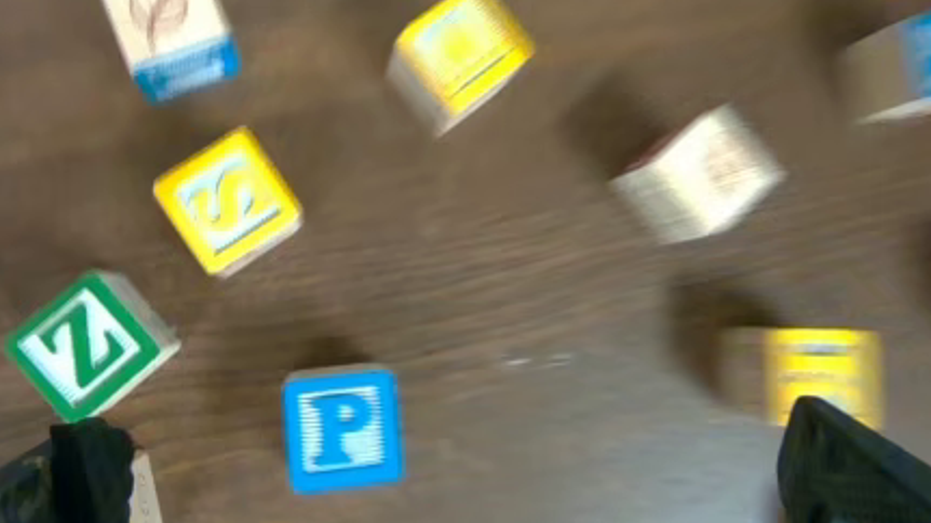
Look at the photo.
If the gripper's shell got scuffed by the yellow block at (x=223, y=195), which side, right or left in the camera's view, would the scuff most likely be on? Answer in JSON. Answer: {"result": "left"}
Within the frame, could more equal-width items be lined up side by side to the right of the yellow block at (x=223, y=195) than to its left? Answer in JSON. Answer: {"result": "yes"}
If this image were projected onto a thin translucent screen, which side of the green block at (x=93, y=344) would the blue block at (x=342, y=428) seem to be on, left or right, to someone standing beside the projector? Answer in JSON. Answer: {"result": "right"}
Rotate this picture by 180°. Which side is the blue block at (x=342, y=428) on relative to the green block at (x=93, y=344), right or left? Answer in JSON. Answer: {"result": "left"}
